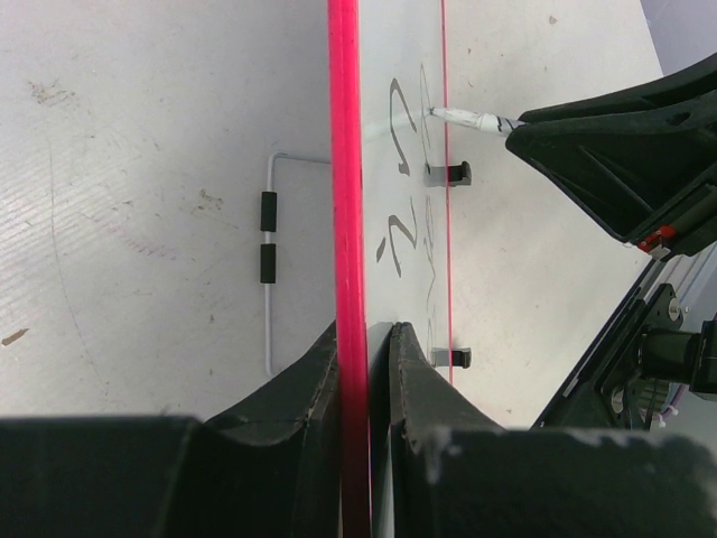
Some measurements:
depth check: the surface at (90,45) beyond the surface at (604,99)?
Yep.
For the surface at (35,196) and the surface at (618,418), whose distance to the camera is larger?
The surface at (618,418).
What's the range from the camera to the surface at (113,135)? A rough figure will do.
Approx. 11 inches.
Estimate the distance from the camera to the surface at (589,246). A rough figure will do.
Approx. 21 inches.
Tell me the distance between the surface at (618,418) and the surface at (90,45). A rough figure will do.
Approx. 24 inches.
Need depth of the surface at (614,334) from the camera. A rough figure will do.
Approx. 22 inches.
